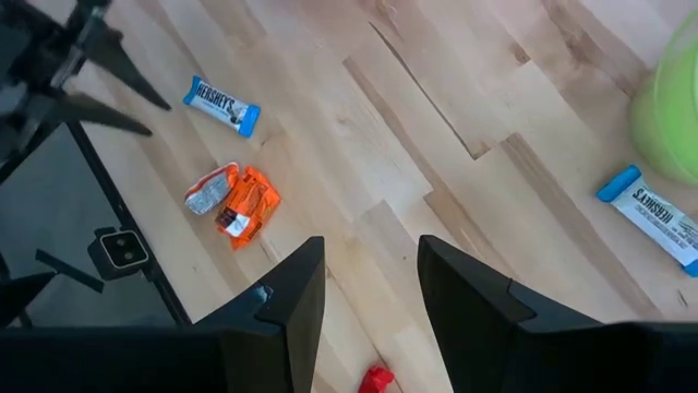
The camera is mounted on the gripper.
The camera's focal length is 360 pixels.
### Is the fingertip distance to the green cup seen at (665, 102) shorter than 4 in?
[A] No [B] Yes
[A] No

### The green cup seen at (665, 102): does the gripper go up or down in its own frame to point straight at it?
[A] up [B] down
[A] up

